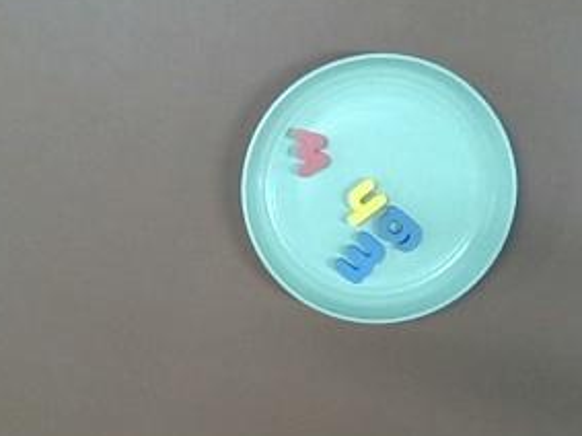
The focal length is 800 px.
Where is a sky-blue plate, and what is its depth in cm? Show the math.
Pixel: (406, 126)
Edge pixels: (243, 188), (515, 188)
Size in pixels = 515 - 243 = 272 px
True size ≈ 19.8 cm
Distance = focal length * true size / size in pixels = 800 * 19.8 / 272 = 58.2 cm
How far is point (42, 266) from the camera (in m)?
0.646
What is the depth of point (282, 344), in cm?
64.2
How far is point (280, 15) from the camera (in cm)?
59.0
